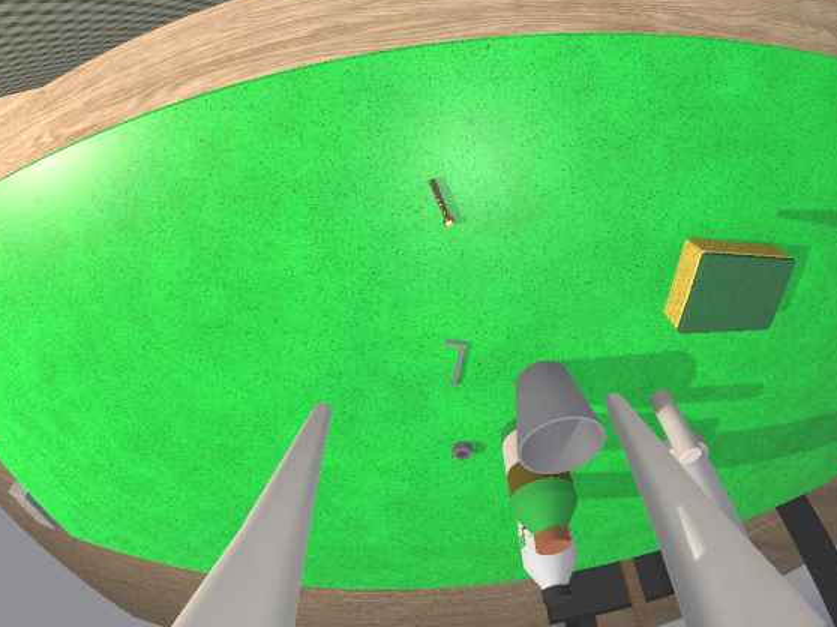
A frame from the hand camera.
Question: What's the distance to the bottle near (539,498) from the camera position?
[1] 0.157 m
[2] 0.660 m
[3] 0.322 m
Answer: 3

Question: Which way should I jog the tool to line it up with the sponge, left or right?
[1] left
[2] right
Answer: 2

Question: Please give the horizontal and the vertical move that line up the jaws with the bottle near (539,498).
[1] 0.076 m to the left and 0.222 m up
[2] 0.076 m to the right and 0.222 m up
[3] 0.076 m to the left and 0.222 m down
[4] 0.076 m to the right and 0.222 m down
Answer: 4

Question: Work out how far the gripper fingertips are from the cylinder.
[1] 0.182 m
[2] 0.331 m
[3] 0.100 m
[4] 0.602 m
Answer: 2

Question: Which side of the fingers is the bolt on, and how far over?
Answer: 0.003 m to the left

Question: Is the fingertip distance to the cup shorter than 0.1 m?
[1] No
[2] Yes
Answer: 1

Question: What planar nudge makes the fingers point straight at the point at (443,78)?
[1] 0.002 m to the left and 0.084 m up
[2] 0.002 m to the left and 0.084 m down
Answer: 1

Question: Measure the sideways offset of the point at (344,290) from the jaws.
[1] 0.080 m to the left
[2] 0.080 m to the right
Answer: 1

